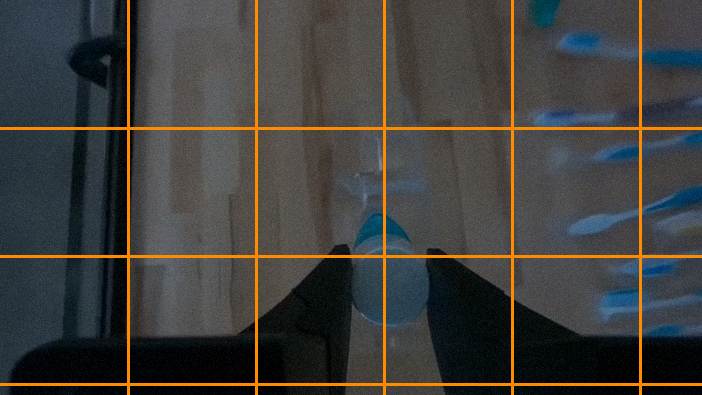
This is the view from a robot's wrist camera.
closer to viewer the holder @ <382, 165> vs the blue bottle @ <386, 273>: the blue bottle
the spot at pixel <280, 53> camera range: 463 mm
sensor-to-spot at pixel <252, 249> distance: 407 mm
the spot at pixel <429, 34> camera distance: 410 mm
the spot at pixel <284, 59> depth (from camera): 458 mm
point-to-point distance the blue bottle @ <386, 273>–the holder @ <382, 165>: 299 mm
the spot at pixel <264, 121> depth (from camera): 445 mm
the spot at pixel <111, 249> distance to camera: 438 mm
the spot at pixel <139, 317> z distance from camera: 426 mm
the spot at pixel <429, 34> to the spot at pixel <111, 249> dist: 466 mm
